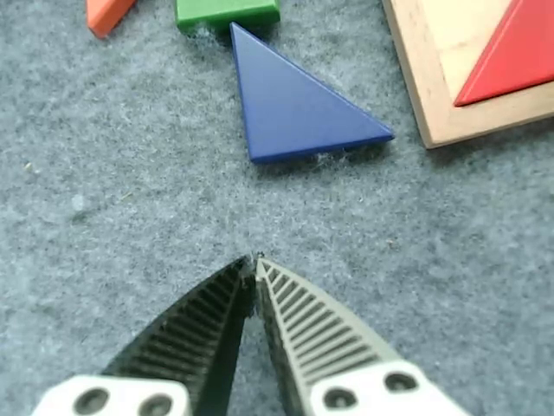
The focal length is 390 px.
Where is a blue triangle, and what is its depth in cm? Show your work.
Position in the image: (294, 107)
Opposite edges: (255, 163), (313, 77)
Span in pixels = √((313 - 255)² + (163 - 77)²) = 104 px
Actual span ≈ 3.3 cm
Distance from the camera = focal length × actual span / span in pixels = 390 × 3.3 / 104 = 12.4 cm
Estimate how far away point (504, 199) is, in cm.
12.8
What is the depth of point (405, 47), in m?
0.124
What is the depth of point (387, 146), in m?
0.133
